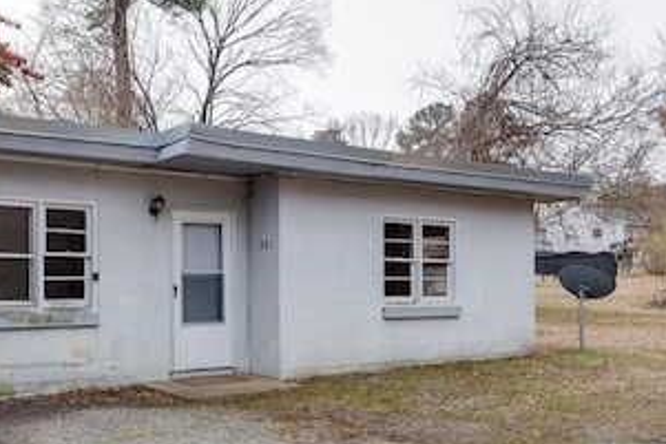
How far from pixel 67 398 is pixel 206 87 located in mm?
13812

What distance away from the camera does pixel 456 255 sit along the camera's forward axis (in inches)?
381

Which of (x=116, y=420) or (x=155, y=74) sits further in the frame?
(x=155, y=74)

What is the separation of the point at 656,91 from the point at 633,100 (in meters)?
0.89

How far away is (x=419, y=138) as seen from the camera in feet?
69.9

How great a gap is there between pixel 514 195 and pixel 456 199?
88 cm

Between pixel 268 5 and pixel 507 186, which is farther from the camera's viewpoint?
pixel 268 5

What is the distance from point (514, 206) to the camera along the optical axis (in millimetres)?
10448

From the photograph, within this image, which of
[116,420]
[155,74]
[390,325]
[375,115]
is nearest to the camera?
[116,420]

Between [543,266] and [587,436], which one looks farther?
[543,266]

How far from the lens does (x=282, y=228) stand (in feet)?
25.7

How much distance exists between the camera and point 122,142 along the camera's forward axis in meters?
6.65

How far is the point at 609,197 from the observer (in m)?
19.4

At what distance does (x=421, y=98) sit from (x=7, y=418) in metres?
15.7

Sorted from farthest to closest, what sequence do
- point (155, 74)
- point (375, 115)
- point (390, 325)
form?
point (375, 115) → point (155, 74) → point (390, 325)

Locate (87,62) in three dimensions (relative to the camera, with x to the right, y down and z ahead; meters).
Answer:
(-5.62, -3.66, 16.19)

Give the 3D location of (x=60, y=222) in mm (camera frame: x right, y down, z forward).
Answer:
(-2595, -13, 6619)

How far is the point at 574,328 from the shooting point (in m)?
14.2

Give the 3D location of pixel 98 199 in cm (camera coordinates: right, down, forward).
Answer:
(-230, -23, 688)

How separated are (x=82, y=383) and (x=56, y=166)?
2.11 metres

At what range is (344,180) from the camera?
27.5 feet

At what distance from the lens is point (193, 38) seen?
18551mm

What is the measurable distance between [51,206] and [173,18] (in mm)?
11060
